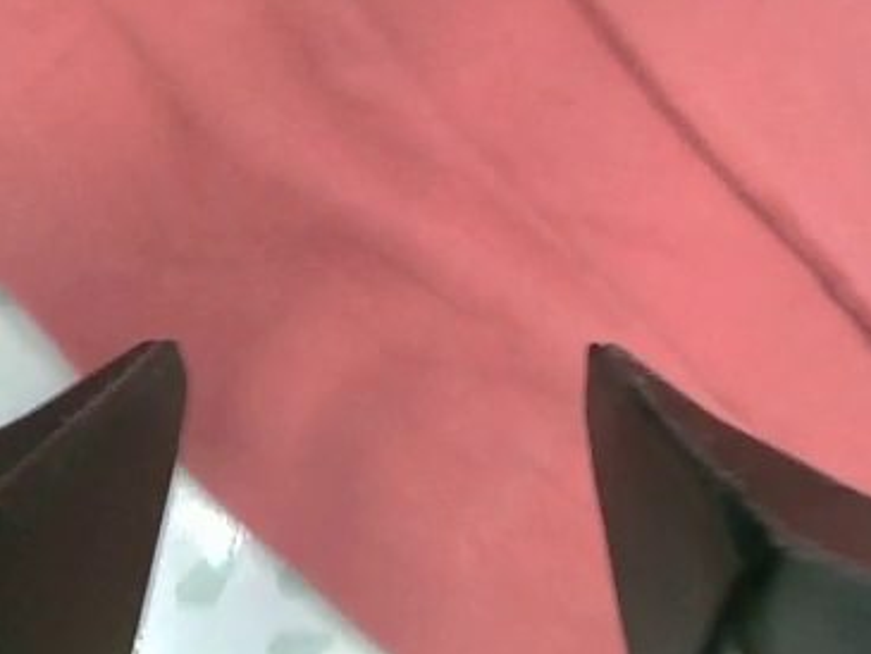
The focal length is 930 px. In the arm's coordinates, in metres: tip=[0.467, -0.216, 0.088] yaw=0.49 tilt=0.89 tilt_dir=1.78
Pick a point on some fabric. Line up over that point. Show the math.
Fabric: at (383, 15)
Spot straight below the gripper: (293, 312)
Gap right in the image ≈ 0.021 m
Gap up in the image ≈ 0.069 m
Image right, in the arm's axes = (cos(yaw), sin(yaw)) = (cos(0.49), sin(0.49)) = (0.882, 0.471)
Image up, in the arm's axes = (-sin(yaw), cos(yaw)) = (-0.471, 0.882)
Move = gap right × image right + gap up × image up = 0.021 × (0.882, 0.471) + 0.069 × (-0.471, 0.882) = (-0.014, 0.071) m
Target = tip + move = (0.467, -0.216) + (-0.014, 0.071) = (0.453, -0.145) m
Length of the move = √((-0.014)² + 0.071²) = 0.072 m
Already lined up (within 0.02 m)? 0.072 ≥ 0.02, so no
